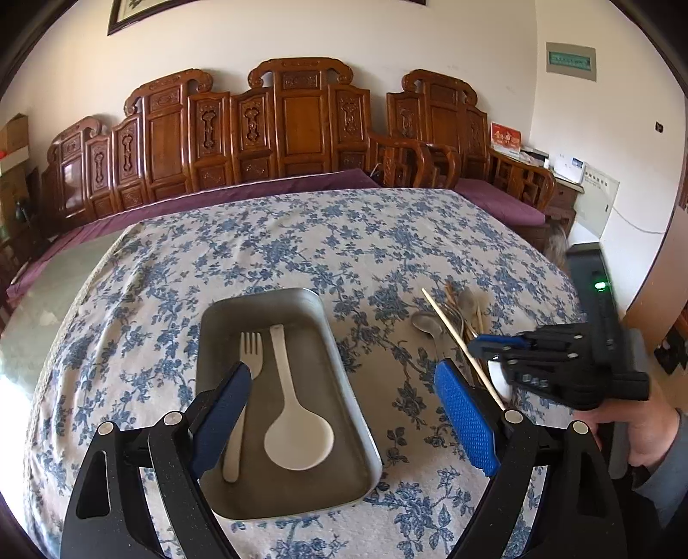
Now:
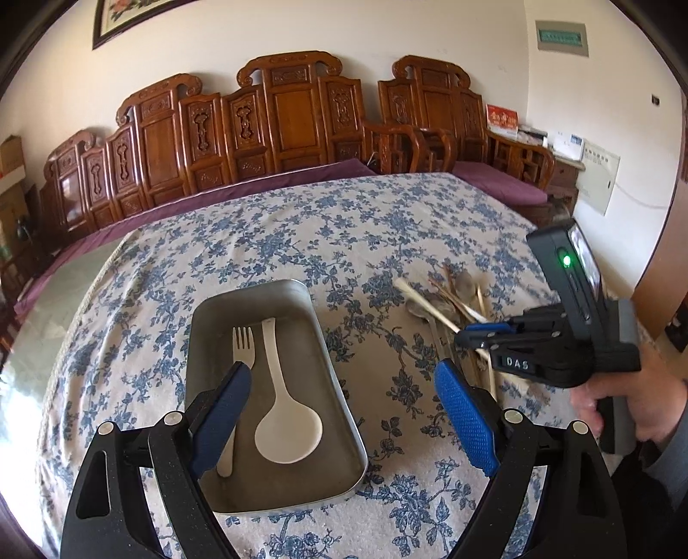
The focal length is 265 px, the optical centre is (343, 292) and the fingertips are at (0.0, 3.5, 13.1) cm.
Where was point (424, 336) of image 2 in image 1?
[428, 350]
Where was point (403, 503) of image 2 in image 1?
[407, 509]
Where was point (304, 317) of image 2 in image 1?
[312, 326]
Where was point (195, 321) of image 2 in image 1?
[202, 325]
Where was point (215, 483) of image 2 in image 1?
[220, 488]
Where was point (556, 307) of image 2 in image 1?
[567, 328]
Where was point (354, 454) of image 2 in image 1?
[361, 461]
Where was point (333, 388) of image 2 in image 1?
[342, 397]
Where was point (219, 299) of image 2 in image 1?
[227, 303]
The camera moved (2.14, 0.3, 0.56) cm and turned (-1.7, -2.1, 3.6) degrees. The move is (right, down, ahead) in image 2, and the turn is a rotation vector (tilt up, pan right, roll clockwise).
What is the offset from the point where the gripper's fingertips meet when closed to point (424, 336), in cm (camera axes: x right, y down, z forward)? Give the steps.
Match in image 1: (428, 350)
Lens distortion: small
Corrected for the turn = (428, 350) rotated by (1.7, 2.1, -3.6) degrees = (442, 337)
Disparity in x = 442 - 424 = 18 px
Pixels from centre = 442 - 343 = 99 px
Depth = (focal length * move right - pixels from centre * move ahead) / disparity = (265 * 2.14 - 99 * 0.56) / 18 = (567.1 - 55.44) / 18 = 511.66 / 18 = 28.4 cm
Right of the camera ~ 9.0 cm
Down from the camera ~ 4.9 cm
Offset = (right, down, depth) - fingertips = (9.0, 4.9, 28.4) - (0.0, 3.5, 13.1) = (9.0, 1.4, 15.3) cm
Between the fingers? no
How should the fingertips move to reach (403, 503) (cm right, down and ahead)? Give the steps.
Match in image 1: (407, 509)
Lens distortion: too large to triangulate
Estimated depth ~ 15.0 cm
Right of the camera ~ 4.6 cm
Down from the camera ~ 16.0 cm
Offset = (right, down, depth) - fingertips = (4.6, 16.0, 15.0) - (0.0, 3.5, 13.1) = (4.6, 12.5, 1.9) cm
Between the fingers? no
